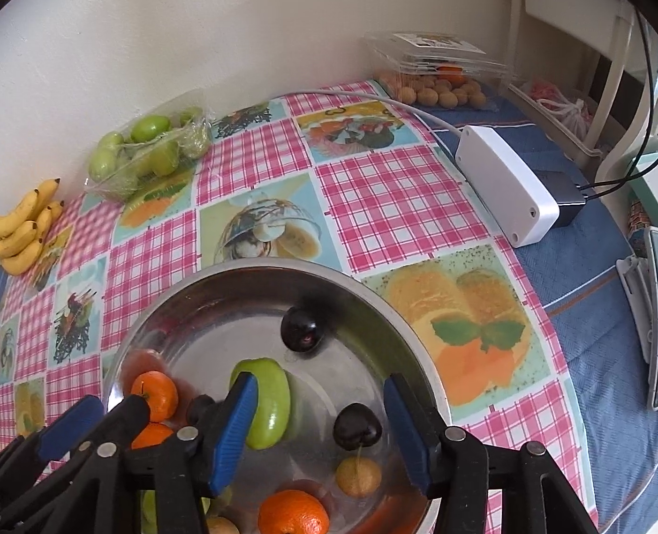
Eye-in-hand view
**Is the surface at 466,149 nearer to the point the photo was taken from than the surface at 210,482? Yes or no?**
No.

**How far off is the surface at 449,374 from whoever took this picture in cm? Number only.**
16.4

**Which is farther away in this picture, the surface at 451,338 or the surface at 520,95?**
surface at 520,95

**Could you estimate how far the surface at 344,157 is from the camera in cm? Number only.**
27.3

